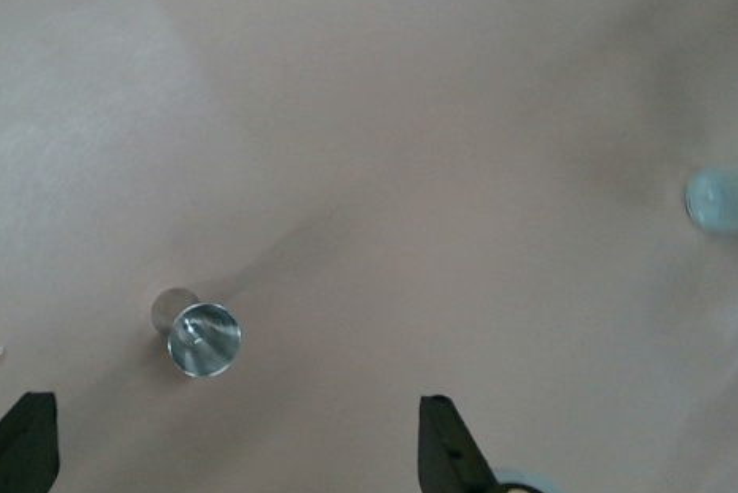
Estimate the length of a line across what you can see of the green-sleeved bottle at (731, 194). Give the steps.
Physical size: about 7.5 cm
Edge pixels: (731, 167), (731, 233)
Apparent size = 233 - 167 = 66 px
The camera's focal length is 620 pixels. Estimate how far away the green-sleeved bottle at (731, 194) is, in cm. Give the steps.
Depth = focal length * physical size / apparent size = 620 * 7.5 / 66 = 70.5 cm
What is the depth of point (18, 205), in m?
0.474
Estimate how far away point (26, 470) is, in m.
0.134
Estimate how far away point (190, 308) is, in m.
0.406
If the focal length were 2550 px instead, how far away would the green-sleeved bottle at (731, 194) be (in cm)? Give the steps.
Depth = focal length * physical size / apparent size = 2550 * 7.5 / 66 = 289.8 cm
